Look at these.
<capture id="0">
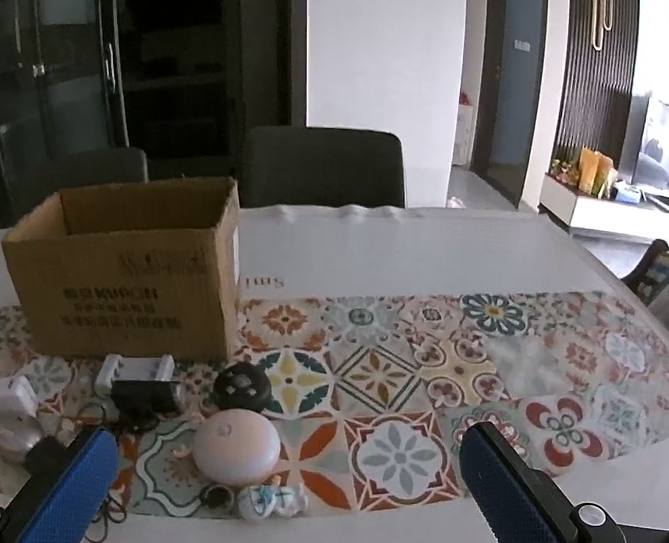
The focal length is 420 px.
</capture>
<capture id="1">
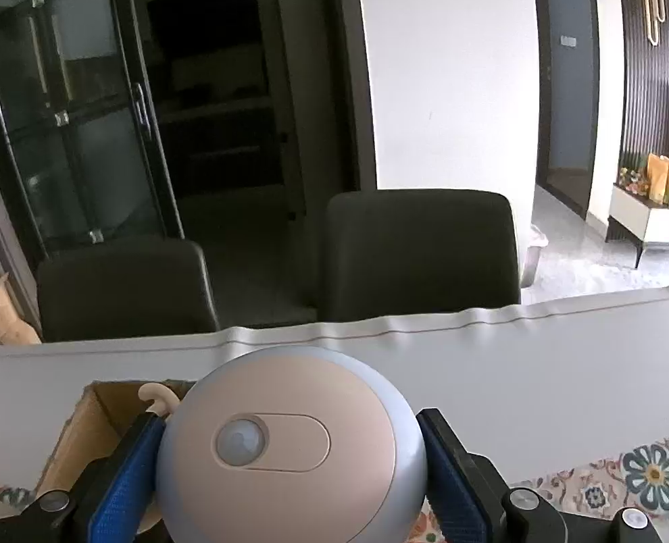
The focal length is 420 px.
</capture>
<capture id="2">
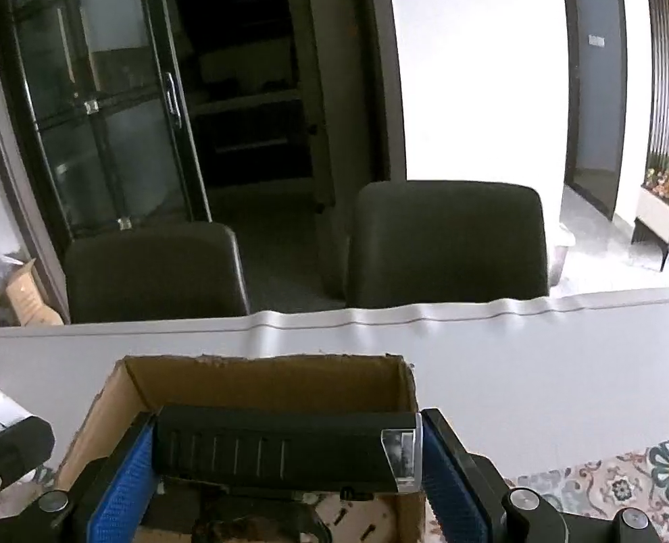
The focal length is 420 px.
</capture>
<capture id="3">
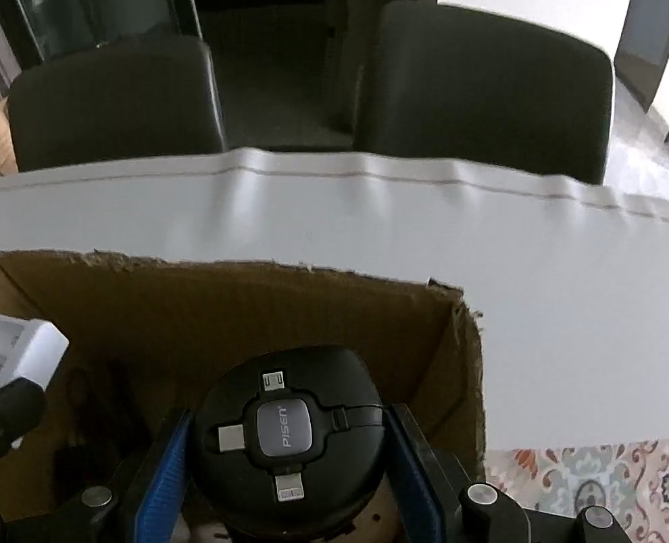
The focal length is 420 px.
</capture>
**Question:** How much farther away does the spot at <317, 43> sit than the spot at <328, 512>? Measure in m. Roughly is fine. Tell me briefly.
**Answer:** Estimated 2.1 meters.

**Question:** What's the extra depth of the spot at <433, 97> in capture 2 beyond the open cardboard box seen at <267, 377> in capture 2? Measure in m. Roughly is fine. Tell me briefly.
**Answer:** Around 0.9 meters, I think.

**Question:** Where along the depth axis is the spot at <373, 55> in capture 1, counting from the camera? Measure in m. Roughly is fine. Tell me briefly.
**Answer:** The spot at <373, 55> in capture 1 sits about 1.2 meters away.

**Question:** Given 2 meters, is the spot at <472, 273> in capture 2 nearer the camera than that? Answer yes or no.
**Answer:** yes

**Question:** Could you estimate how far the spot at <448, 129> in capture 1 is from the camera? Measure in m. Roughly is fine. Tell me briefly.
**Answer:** It's roughly 1.3 meters from the lens.

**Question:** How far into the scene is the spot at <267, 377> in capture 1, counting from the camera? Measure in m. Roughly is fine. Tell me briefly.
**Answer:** 0.1 meters from the camera.

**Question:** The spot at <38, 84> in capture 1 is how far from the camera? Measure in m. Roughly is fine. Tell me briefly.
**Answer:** It's 1.2 meters away.

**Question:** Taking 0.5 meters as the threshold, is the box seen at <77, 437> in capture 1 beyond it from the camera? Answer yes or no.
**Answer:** no

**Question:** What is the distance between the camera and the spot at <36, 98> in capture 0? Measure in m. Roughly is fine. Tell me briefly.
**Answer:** Approximately 1.3 meters.

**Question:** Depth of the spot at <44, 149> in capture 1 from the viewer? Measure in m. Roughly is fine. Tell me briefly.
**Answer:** Roughly 1.3 meters from the viewpoint.

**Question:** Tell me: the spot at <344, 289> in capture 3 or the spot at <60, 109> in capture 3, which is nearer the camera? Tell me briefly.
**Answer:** The spot at <344, 289> in capture 3 sits closer.

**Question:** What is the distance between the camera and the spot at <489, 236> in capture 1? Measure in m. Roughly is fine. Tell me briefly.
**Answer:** Approximately 0.7 meters.

